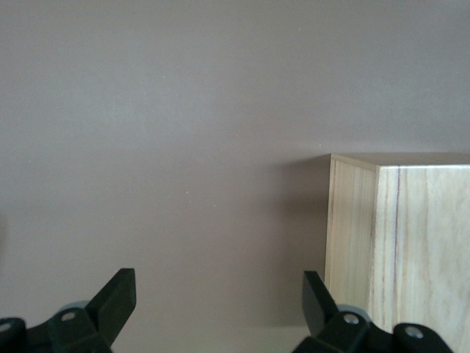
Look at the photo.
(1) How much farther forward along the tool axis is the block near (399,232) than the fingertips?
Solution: 24.6 cm.
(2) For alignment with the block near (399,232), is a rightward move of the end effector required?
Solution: Yes.
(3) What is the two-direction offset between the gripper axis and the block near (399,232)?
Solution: Right: 24.6 cm and down: 3.6 cm.
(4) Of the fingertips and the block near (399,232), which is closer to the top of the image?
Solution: The block near (399,232).
